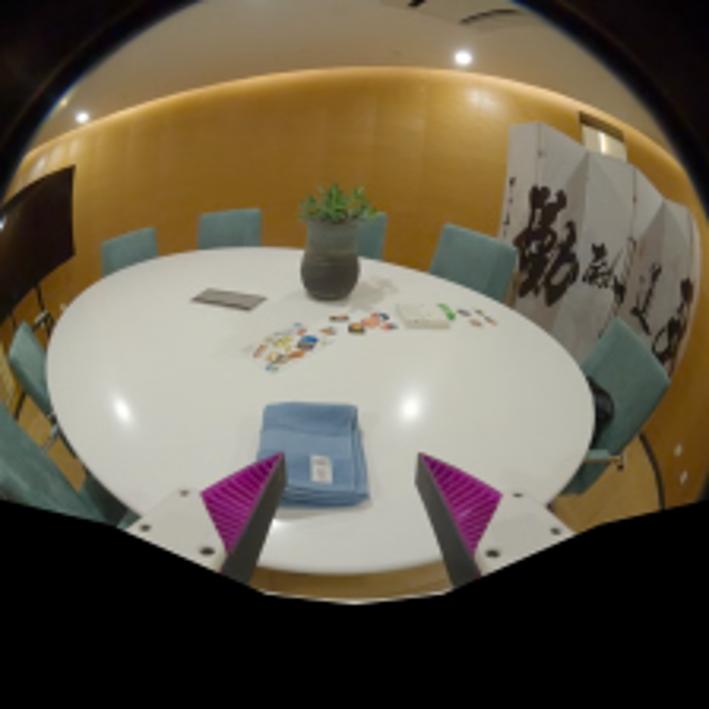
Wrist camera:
**Question:** What's the distance to point (166, 280) from the camera position? A rough figure will do.
**Answer:** 1.11 m

**Question:** Of point (533, 163) and point (204, 321), which sits deeper in the scene?
**Answer:** Point (533, 163)

**Question:** Estimate the distance that separates point (166, 280) and point (495, 308). A rough figure will do.
**Answer:** 1.54 m

**Question:** depth of point (425, 270)
A rough figure will do.
**Answer:** 2.89 m

**Question:** Point (425, 270) is how far from point (413, 121)? A rough figure will do.
**Answer:** 1.70 m

